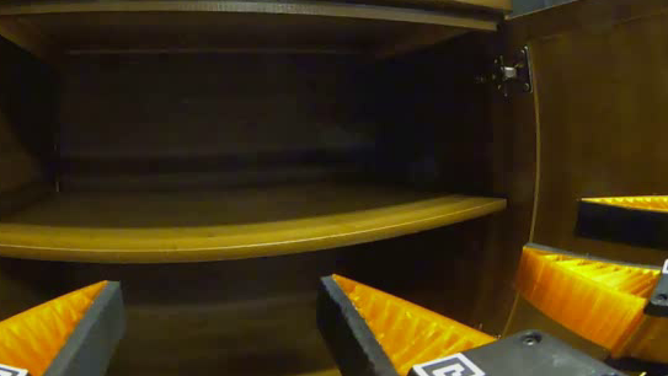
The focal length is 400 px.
Distance of the spot at <295, 275> relative to the spot at <1, 209>? I need it in centimetres. Format: JSON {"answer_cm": 54.9}
What's the range from the camera to the spot at <295, 275>? I need it in centimetres. Format: JSON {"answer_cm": 75.4}
So how far is the spot at <87, 37> from the spot at <370, 350>? I need it in centimetres. Format: JSON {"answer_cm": 52.5}
is the spot at <1, 209> nearer to camera compared to the spot at <370, 350>
Format: JSON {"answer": false}
Straight-line distance, the spot at <39, 123> to the spot at <220, 9>? I need it in centimetres. Format: JSON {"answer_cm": 33.7}
What's the range from the camera to the spot at <39, 123>? I need it in centimetres. Format: JSON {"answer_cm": 40.6}
